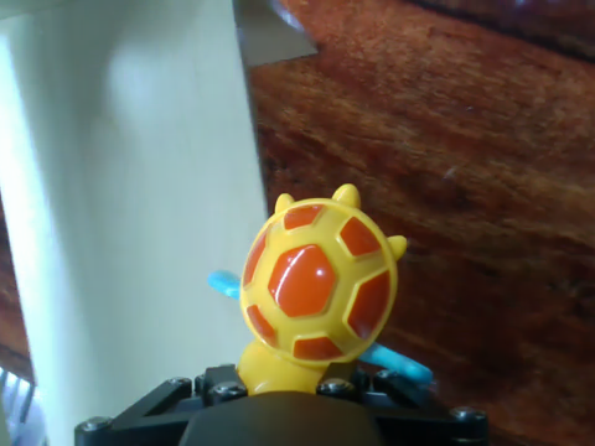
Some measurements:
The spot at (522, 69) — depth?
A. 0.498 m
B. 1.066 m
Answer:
A. 0.498 m
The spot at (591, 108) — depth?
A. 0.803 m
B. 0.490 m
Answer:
B. 0.490 m
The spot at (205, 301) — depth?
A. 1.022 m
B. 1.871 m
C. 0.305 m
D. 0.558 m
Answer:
C. 0.305 m
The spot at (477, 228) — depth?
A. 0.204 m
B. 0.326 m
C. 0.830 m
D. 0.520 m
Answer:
D. 0.520 m
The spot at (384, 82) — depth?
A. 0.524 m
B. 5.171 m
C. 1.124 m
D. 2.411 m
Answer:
A. 0.524 m
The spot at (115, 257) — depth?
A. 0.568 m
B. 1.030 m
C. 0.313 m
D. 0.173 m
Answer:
C. 0.313 m
